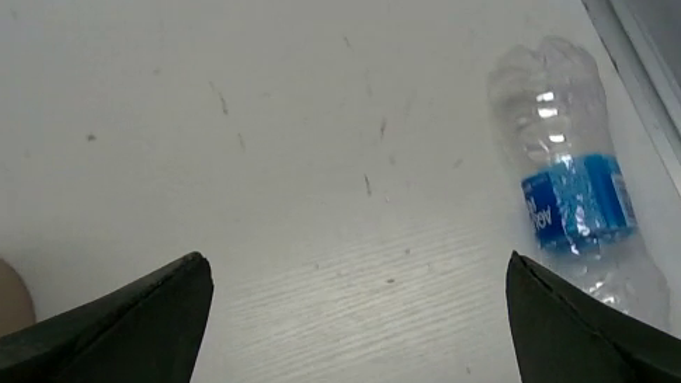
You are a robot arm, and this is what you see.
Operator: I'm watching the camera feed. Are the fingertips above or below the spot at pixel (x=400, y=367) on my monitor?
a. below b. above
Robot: b. above
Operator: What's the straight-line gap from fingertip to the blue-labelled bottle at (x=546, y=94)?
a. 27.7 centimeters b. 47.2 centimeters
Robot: a. 27.7 centimeters
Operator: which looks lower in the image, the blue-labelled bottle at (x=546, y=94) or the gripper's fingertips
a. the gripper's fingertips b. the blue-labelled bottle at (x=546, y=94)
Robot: a. the gripper's fingertips
